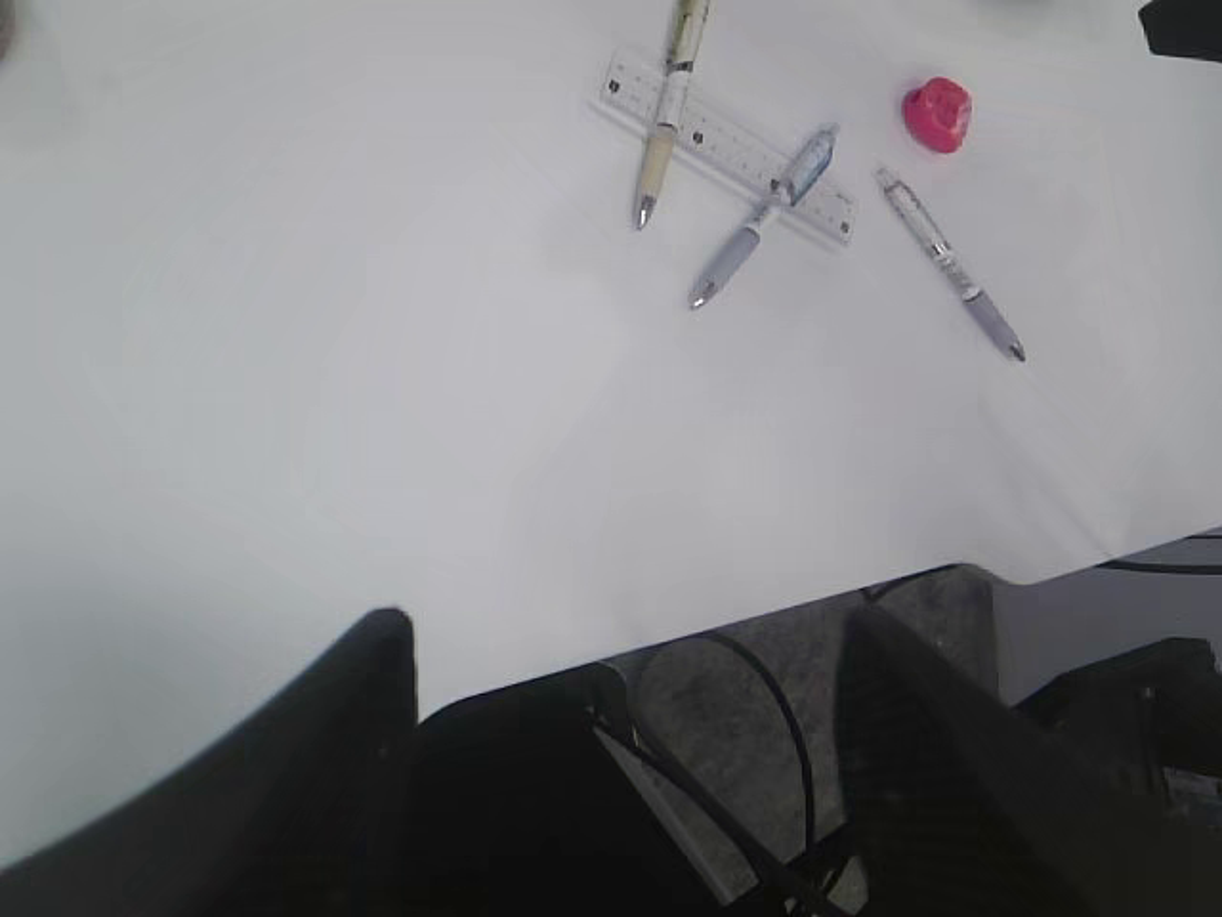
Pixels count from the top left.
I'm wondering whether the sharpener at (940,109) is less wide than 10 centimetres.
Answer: yes
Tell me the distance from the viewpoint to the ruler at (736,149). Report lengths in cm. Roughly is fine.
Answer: about 51 centimetres
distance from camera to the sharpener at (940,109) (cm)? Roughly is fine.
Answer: about 57 centimetres
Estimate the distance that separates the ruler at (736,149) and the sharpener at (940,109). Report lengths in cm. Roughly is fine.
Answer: about 15 centimetres
